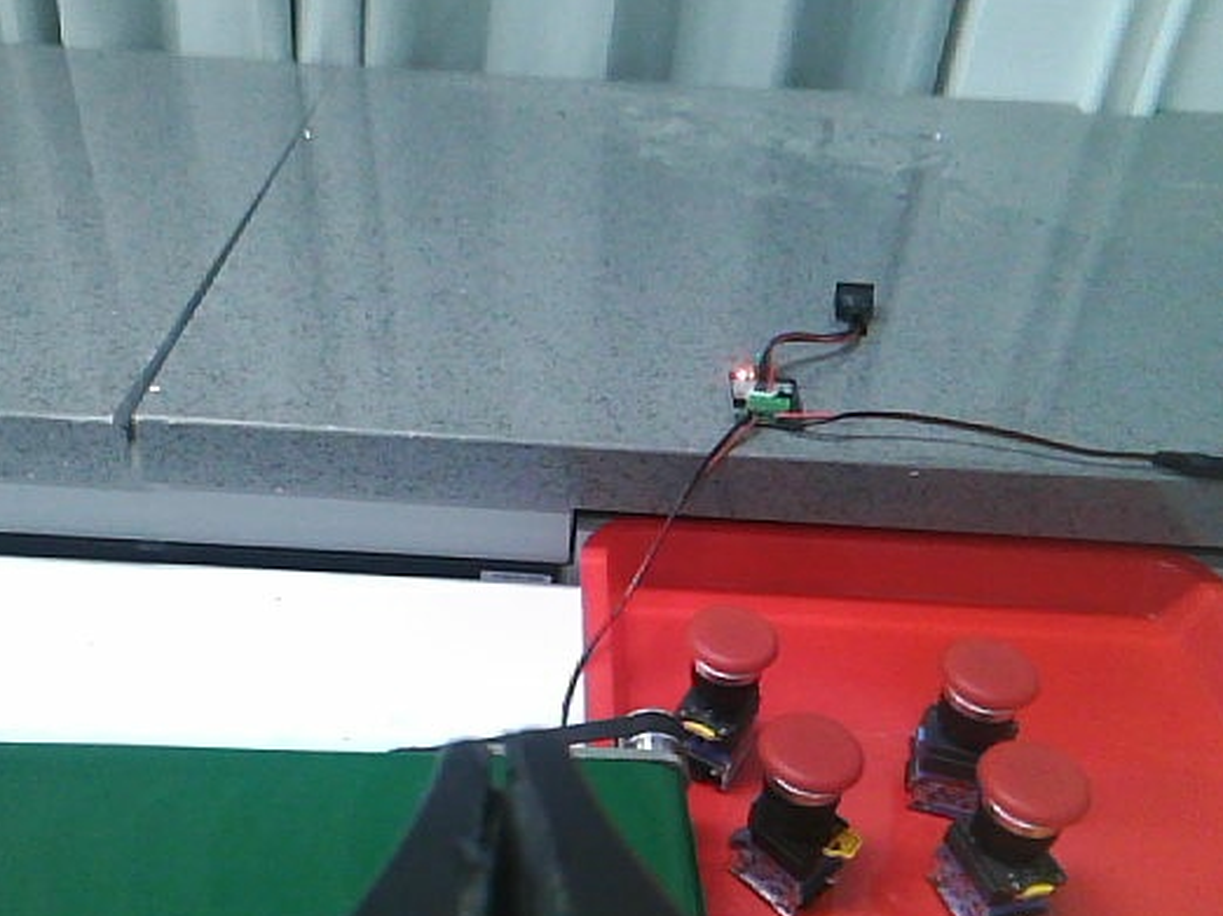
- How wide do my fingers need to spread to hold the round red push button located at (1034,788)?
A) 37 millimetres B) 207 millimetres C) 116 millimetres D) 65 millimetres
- A
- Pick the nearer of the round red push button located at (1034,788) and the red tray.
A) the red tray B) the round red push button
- B
